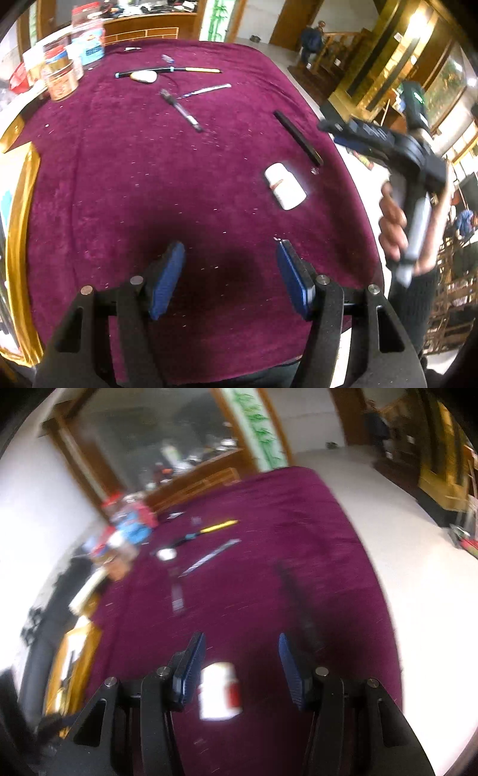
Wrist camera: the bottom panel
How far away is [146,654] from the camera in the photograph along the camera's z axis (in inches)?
10.77

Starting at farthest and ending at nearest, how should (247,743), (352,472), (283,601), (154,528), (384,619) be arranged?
(352,472) > (154,528) > (283,601) > (384,619) > (247,743)

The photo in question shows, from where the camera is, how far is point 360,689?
0.207 ft

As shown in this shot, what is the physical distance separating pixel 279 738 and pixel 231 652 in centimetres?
12.1

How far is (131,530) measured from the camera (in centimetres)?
54.0

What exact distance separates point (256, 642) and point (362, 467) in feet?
9.853

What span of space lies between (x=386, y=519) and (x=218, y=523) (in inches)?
58.80

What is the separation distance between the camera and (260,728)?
14.9 centimetres

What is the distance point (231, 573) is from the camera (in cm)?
31.4

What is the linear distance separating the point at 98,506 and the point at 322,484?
191.0 centimetres

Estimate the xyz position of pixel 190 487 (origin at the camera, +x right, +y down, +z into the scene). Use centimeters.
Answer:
(-34.1, -71.3, 110.3)

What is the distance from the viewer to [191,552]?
0.417m

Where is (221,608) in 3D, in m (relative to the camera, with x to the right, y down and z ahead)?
(-0.026, 0.029, 0.273)

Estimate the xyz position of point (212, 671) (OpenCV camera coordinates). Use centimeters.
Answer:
(-3.0, 9.0, 18.4)

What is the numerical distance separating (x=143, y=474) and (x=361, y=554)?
1696 millimetres

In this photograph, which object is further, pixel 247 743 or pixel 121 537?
pixel 121 537

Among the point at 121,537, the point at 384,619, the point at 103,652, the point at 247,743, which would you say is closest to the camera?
the point at 247,743

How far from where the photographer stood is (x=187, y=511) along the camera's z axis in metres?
0.628

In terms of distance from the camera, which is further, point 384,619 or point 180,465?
point 180,465

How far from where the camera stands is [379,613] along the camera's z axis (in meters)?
0.169

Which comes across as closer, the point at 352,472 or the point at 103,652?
the point at 103,652

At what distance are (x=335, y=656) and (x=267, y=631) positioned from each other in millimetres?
88

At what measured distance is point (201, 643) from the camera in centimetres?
10.7
